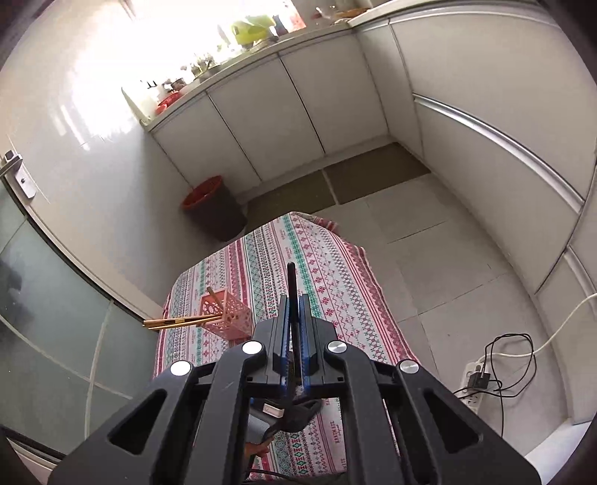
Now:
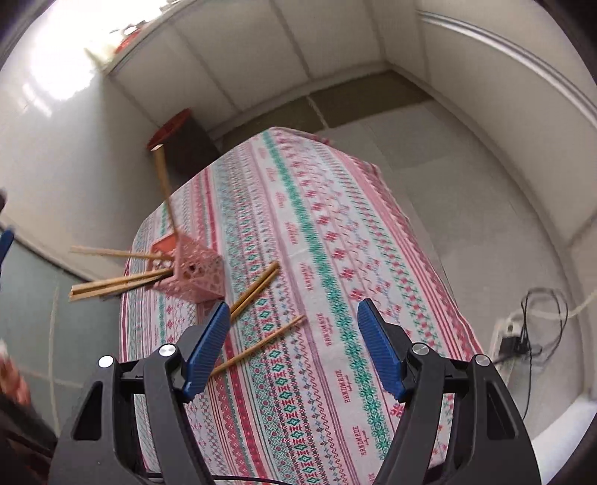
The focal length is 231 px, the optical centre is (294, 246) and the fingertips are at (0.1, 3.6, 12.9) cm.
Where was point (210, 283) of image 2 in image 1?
[242, 326]
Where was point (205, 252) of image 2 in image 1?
[239, 305]
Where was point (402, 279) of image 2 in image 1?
[367, 328]
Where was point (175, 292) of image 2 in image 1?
[218, 330]
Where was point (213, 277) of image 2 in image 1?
[244, 322]
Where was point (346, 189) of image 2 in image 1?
[339, 268]
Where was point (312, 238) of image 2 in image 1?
[313, 301]
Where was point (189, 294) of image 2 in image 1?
[226, 333]
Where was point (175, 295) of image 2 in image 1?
[215, 332]
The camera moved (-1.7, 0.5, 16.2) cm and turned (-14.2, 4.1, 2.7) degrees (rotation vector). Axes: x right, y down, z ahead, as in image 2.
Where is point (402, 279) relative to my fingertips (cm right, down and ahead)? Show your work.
Same point in image 1: (367, 328)
Lens distortion: small
Corrected for the turn = (367, 328) rotated by (14.2, -4.1, -2.7) degrees = (348, 264)
Parallax in x = 348 − 402 = -54 px
Pixels from centre = 348 − 294 = 54 px
Depth = (focal length × move right − pixels from centre × move ahead) / parallax = (231 × (-1.7) − 54 × 16.2) / (-54) = (-392.7 − 874.8) / (-54) = -1267.5 / (-54) = 23.5 cm
Right of the camera ≈ 12.0 cm
Down from the camera ≈ 3.7 cm
Offset = (right, down, depth) − fingertips = (12.0, 3.7, 23.5) − (0.1, 3.6, 12.9) = (11.9, 0.1, 10.6) cm
Between the fingers? no
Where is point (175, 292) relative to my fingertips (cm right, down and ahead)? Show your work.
Same point in image 1: (218, 330)
Lens distortion: too large to triangulate
Depth ≈ 27.9 cm
Right of the camera ≈ -16.2 cm
Down from the camera ≈ 6.2 cm
Offset = (right, down, depth) − fingertips = (-16.2, 6.2, 27.9) − (0.1, 3.6, 12.9) = (-16.3, 2.6, 15.0) cm
Between the fingers? no
